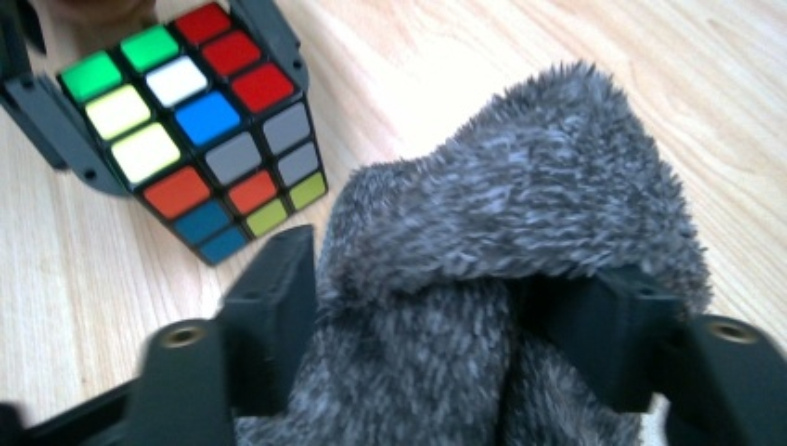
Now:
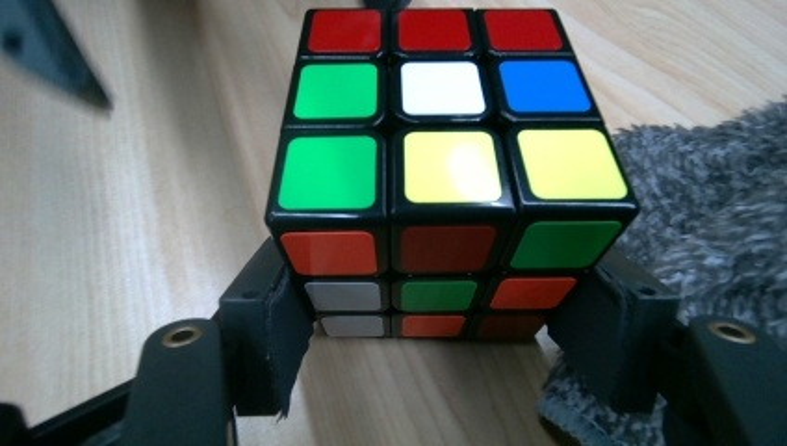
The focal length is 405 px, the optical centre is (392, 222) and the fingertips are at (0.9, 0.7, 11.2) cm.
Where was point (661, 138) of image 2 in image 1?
[379, 176]
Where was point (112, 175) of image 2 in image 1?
out of view
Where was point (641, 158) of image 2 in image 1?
[362, 196]
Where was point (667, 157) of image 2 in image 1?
[381, 192]
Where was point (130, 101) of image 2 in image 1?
out of view
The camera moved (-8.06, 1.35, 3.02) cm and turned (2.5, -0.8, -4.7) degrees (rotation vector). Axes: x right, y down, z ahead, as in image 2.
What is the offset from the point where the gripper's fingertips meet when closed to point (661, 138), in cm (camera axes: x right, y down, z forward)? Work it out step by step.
In image 1: (379, 176)
Lens distortion: small
Without the rotation = (379, 176) rotated by (-2.5, 0.8, 4.7) degrees = (388, 193)
Shift in x = 388 − 661 = -273 px
Pixels from centre = 388 − 392 = -4 px
Depth = (focal length × move right − pixels from centre × move ahead) / shift = (405 × (-8.06) − (-4) × 3.02) / (-273) = (-3264.3 − (-12.08)) / (-273) = -3252.22 / (-273) = 11.9 cm
Right of the camera = (x − centre x) × depth / focal length = (661 − 392) × 11.9 / 405 = 7.9 cm
Down from the camera = (y − centre y) × depth / focal length = (138 − 222) × 11.9 / 405 = -2.5 cm
Offset = (right, down, depth) − fingertips = (7.9, -2.5, 11.9) − (0.9, 0.7, 11.2) = (7.0, -3.2, 0.7) cm
Would closing now pinch that exact spot? no
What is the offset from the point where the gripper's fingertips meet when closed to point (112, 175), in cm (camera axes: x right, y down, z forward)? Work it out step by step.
In image 1: out of view, so can't triangulate
Estimated depth ≈ 13.2 cm
Right of the camera = (x − centre x) × depth / focal length = (112 − 392) × 13.2 / 405 = -9.1 cm
Down from the camera = (y − centre y) × depth / focal length = (175 − 222) × 13.2 / 405 = -1.5 cm
Offset = (right, down, depth) − fingertips = (-9.1, -1.5, 13.2) − (0.9, 0.7, 11.2) = (-10.0, -2.2, 2.0) cm
Would closing now pinch that exact spot? no
